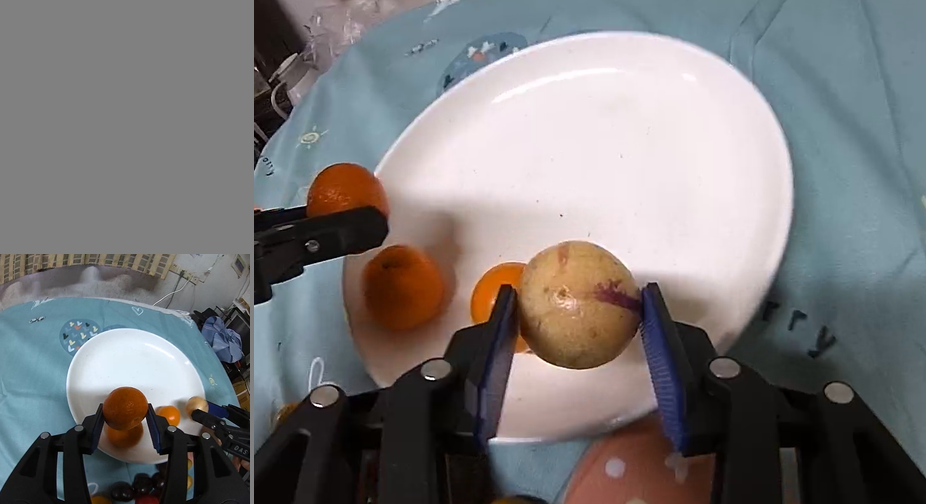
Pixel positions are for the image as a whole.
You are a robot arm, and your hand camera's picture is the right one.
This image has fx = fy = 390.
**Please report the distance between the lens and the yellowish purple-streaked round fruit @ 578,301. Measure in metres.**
0.106 metres.

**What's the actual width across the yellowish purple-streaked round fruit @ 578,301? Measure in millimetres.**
34 millimetres.

